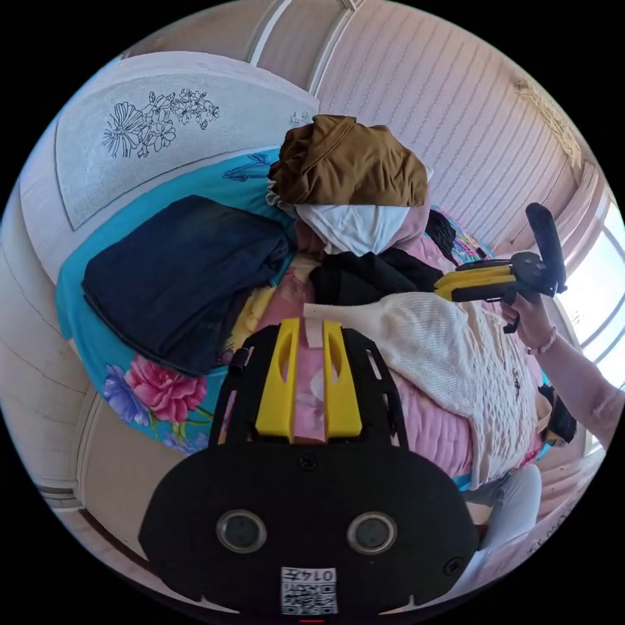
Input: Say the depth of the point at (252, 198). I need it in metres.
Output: 0.440 m
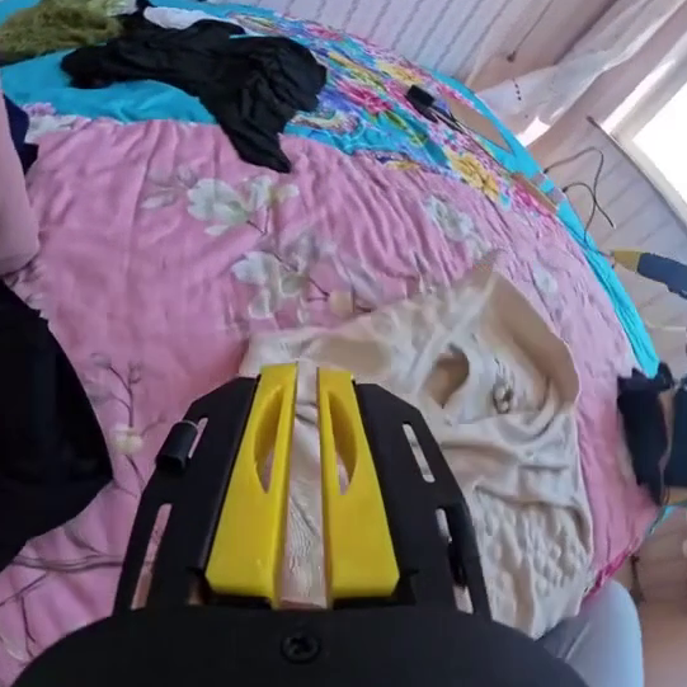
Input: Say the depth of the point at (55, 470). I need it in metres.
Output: 0.182 m
